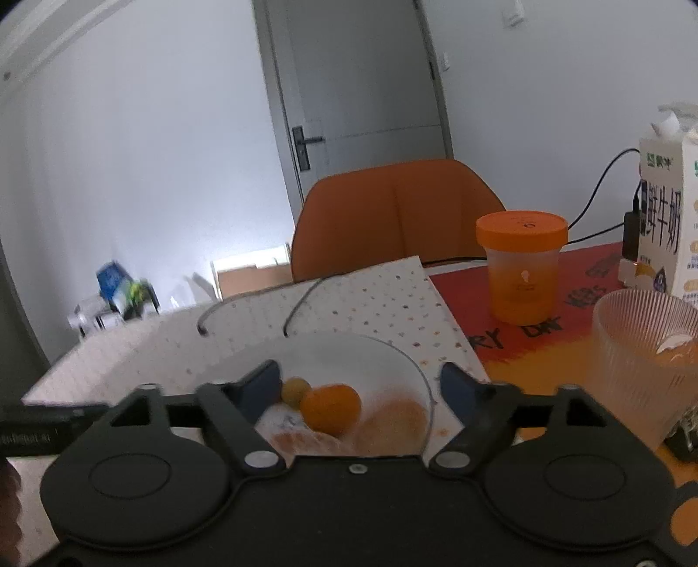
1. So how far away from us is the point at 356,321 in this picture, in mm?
Approximately 391 millimeters
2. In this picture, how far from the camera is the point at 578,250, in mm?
Approximately 464 millimeters
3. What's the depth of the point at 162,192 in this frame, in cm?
Approximately 156.0 centimeters
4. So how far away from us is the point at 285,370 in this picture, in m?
Approximately 0.287 meters
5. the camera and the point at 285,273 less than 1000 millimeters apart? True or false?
False
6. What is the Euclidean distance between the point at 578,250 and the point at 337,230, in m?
Approximately 0.478 meters
